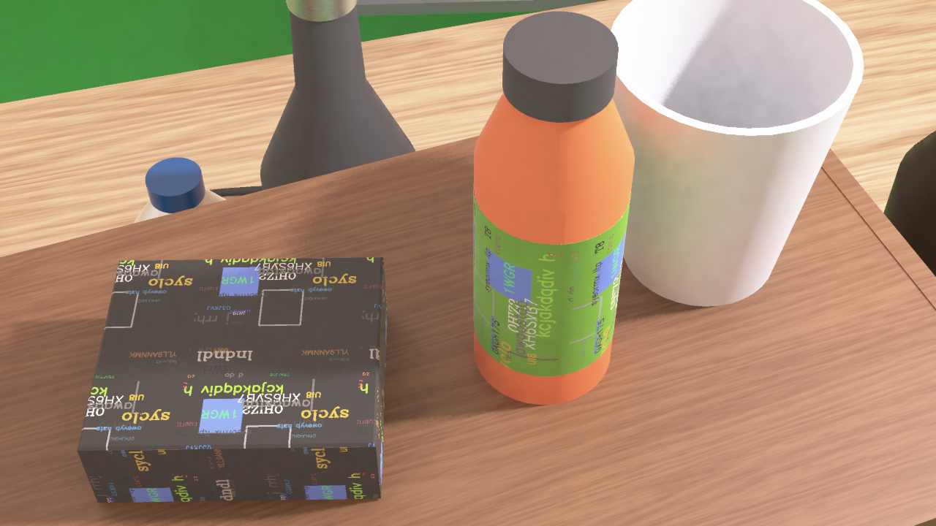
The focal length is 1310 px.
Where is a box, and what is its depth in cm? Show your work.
Position in the image: (240, 381)
Edge pixels: (92, 381), (384, 378)
Span in pixels = sqrt((384 - 92)**2 + (381 - 378)**2) = 292 px
True span ~ 8.7 cm
Distance from the camera = focal length * true span / span in pixels = 1310 * 8.7 / 292 = 39.0 cm
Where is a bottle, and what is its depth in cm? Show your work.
Position in the image: (550, 212)
Edge pixels: (474, 207), (628, 207)
Span in pixels = 628 - 474 = 154 px
True span ~ 4.4 cm
Distance from the camera = focal length * true span / span in pixels = 1310 * 4.4 / 154 = 37.4 cm
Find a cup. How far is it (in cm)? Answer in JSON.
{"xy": [716, 176], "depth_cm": 38.8}
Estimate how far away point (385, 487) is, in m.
0.397
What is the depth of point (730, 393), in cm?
42.1
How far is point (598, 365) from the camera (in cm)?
41.5
